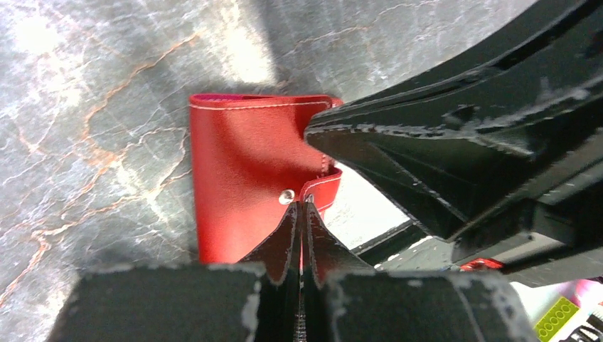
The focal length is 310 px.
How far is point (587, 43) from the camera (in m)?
0.06
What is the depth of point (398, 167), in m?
0.12
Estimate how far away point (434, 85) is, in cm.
10.3
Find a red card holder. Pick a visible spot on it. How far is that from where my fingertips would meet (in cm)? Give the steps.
Where the fingertips would meet: pixel (302, 210), depth ≈ 14.9 cm
Red card holder: pixel (260, 170), depth ≈ 15.1 cm
Ahead = object depth - fingertip depth = 15.1 - 14.9 = 0.2 cm
Right of the fingertips ≈ -2.0 cm
Down from the fingertips ≈ -1.9 cm
Straight-line distance = √(ahead² + right² + down²) = √(0.2² + (-2.0)² + (-1.9)²) = 2.8 cm
